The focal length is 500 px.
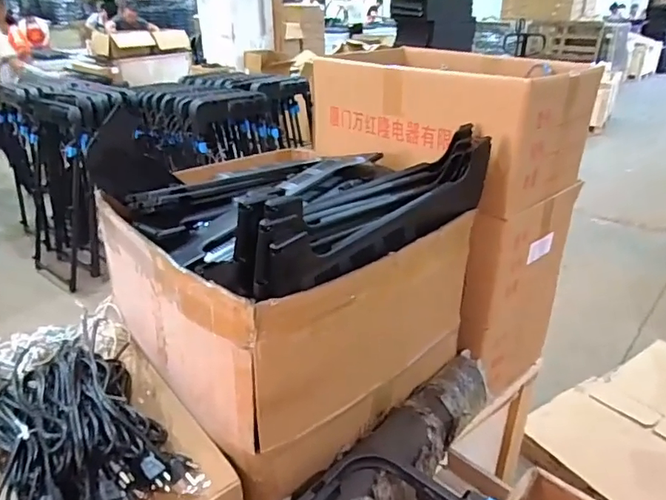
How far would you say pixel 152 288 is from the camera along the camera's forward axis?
2.758ft

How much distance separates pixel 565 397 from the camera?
6.982 ft

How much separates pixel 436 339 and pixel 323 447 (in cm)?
31.0

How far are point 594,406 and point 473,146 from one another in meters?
1.655

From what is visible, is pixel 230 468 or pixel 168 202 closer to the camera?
pixel 230 468

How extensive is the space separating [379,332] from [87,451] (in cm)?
45.7

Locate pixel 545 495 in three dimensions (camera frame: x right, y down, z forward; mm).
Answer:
(355, 411, 836)

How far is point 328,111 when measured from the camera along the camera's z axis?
3.924 feet

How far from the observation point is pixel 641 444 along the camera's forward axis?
6.193 ft

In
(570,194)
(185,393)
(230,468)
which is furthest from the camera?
(570,194)

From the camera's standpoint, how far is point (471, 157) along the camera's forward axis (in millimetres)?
885

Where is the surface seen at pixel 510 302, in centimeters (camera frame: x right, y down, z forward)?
(39.0, 11.4, 109.5)

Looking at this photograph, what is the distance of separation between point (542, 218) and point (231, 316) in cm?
73.0

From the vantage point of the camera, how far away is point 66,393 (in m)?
0.776

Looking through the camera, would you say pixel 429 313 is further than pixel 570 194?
No

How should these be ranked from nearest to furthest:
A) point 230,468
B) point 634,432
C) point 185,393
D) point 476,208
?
1. point 230,468
2. point 185,393
3. point 476,208
4. point 634,432

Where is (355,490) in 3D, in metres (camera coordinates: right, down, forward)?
(0.036, 0.384, 0.797)

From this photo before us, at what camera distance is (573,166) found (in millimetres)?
1103

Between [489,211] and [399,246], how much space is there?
261 millimetres

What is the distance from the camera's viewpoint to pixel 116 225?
0.885m

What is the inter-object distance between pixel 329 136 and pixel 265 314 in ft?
2.206

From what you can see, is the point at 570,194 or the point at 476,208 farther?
the point at 570,194

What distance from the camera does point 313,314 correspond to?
69.4 cm
